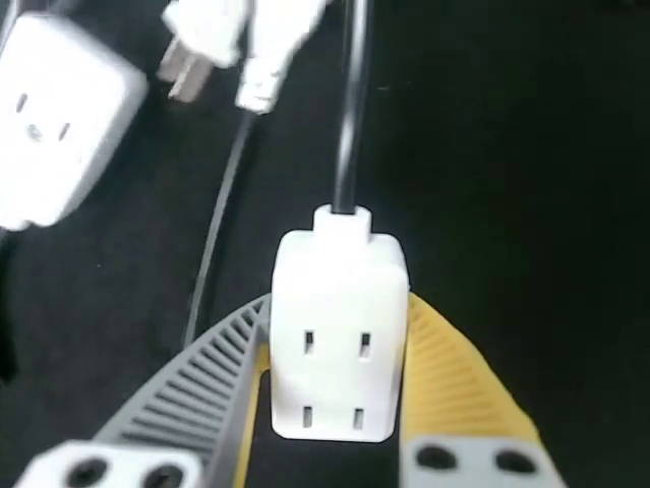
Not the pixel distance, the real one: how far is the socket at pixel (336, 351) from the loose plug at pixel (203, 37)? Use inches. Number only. 3.6
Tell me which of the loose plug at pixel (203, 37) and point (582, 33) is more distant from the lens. point (582, 33)
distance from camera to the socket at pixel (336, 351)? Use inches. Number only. 4.3
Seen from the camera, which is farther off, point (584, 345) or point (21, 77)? point (584, 345)
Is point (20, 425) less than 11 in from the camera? yes
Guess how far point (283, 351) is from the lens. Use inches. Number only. 4.3
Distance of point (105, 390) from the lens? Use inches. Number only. 6.6
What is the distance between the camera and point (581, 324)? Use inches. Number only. 7.1
